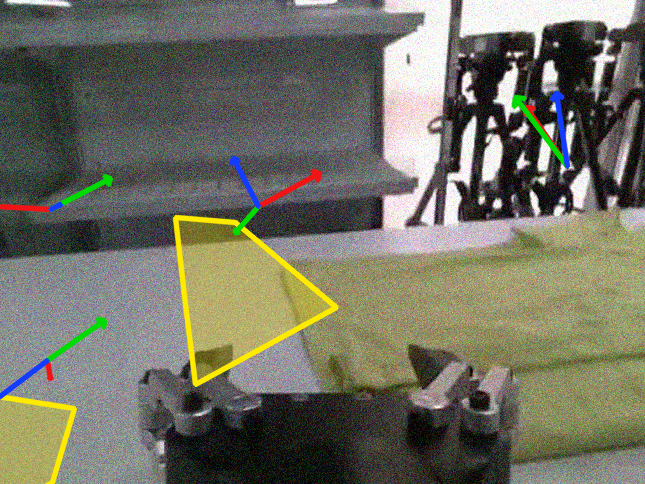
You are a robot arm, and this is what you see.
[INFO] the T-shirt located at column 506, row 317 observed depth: 378 mm
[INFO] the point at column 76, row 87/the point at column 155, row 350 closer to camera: the point at column 155, row 350
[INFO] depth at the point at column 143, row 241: 1330 mm
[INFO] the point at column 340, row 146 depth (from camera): 1385 mm
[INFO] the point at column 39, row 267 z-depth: 483 mm
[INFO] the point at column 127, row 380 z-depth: 301 mm
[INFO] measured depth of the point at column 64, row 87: 1170 mm
